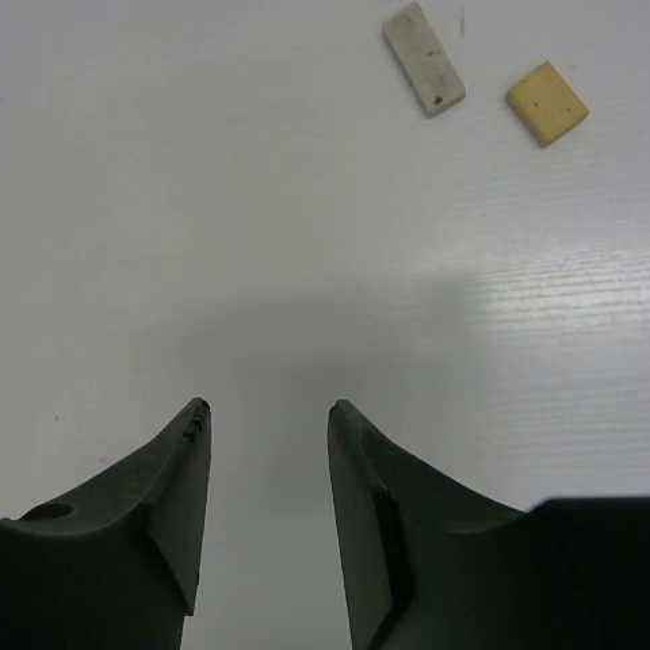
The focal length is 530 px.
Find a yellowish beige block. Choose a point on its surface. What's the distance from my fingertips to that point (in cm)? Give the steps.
Where the fingertips would meet: at (269, 412), depth: about 14.9 cm
Yellowish beige block: at (542, 100), depth: about 24.7 cm
Forward = object depth - fingertip depth = 24.7 - 14.9 = 9.8 cm
Right of the fingertips: about 12.7 cm
Down from the fingertips: about -13.0 cm
Total distance = sqrt(forward^2 + right^2 + down^2) = sqrt(9.8^2 + 12.7^2 + (-13.0)^2) = 20.6 cm
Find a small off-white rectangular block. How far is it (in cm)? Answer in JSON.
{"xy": [415, 44], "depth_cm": 26.6}
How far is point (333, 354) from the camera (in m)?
0.292
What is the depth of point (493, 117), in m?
0.263
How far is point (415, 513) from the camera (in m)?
0.070
